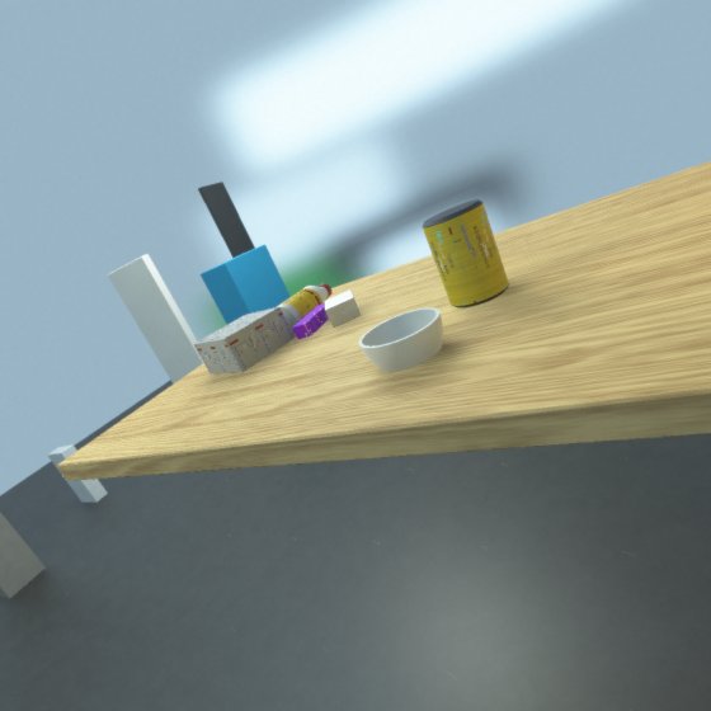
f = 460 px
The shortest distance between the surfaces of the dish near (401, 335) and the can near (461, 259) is 6.8 cm.
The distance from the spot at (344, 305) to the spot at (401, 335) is 22.8 cm.
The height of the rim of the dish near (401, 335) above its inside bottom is 2.8 cm.
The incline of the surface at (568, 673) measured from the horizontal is 0 deg.
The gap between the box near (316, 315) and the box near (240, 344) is 1.6 cm.
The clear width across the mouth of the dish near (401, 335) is 8.3 cm.
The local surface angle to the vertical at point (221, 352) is 0 deg.
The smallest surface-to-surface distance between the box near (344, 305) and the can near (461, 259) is 18.1 cm.
